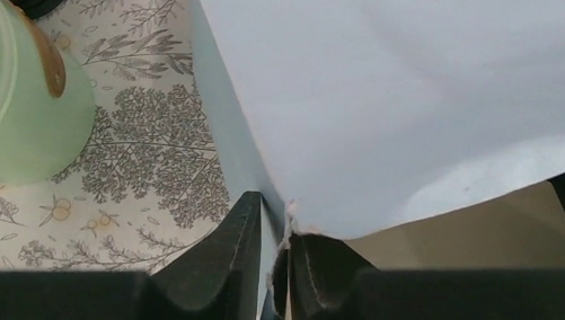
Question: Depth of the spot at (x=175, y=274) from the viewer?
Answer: 8.5 cm

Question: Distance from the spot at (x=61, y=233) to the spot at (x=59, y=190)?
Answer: 3.0 cm

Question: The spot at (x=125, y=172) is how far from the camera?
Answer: 34.4 cm

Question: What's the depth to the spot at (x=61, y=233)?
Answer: 33.8 cm

